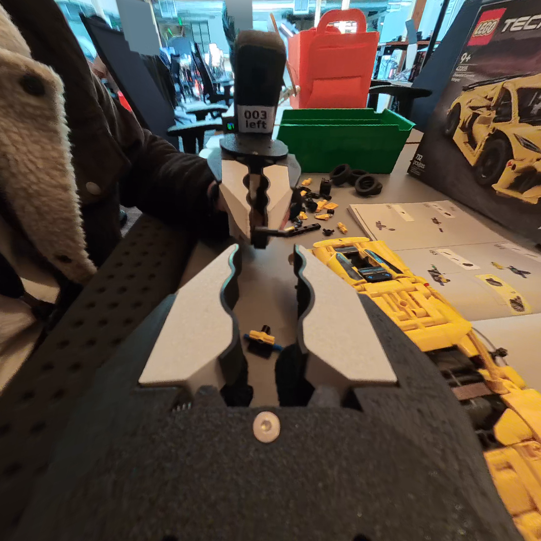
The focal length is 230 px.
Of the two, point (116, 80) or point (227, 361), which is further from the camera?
point (116, 80)

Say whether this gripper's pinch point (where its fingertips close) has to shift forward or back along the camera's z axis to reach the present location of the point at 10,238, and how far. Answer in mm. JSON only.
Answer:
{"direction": "forward", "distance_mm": 68}

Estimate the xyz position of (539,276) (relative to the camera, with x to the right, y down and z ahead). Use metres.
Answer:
(0.303, 0.007, 0.256)

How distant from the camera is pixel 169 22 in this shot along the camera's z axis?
4.462 meters

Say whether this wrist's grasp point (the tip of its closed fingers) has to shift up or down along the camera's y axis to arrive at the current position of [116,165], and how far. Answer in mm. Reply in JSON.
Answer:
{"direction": "up", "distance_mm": 122}

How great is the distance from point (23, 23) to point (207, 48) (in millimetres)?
5927

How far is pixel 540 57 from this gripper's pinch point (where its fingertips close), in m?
0.479

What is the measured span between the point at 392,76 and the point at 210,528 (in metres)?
4.690

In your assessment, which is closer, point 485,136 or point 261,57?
point 261,57

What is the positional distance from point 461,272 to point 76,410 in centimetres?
35.1

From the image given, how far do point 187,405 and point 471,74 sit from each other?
0.611 metres

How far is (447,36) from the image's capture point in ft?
3.601

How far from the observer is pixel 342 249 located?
0.249 meters

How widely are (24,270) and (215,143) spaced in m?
0.687

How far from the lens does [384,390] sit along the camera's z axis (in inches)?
2.37

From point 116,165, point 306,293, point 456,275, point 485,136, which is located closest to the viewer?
point 306,293

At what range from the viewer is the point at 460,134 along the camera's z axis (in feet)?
1.351

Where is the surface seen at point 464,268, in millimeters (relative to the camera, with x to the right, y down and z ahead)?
(238, -3, 278)

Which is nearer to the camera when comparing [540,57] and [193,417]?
[193,417]

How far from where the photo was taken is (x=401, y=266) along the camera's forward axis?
23.5 centimetres

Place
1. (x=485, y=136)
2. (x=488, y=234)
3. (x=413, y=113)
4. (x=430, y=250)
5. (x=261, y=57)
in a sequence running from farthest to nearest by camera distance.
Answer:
1. (x=413, y=113)
2. (x=485, y=136)
3. (x=488, y=234)
4. (x=430, y=250)
5. (x=261, y=57)

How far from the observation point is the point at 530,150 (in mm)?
322

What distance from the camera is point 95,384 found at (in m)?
0.062

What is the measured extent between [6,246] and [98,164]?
13.0 centimetres

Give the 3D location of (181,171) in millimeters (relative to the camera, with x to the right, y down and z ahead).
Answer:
(-123, -136, 312)

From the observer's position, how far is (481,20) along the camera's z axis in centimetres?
36.5

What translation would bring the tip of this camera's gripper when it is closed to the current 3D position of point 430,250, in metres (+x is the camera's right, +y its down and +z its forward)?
(0.225, -0.014, 0.166)
